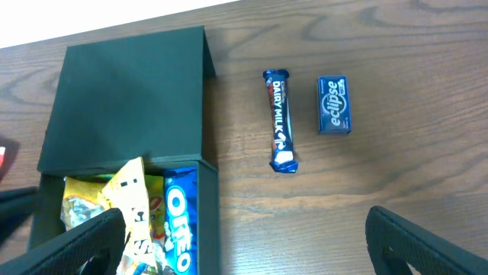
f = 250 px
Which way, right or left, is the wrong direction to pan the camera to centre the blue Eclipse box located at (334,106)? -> Left.
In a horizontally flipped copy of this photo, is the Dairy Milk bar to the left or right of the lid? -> Left.
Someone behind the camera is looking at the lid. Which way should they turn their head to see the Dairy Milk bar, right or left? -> Right.
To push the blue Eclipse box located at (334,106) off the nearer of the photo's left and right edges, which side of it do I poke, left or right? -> Left.
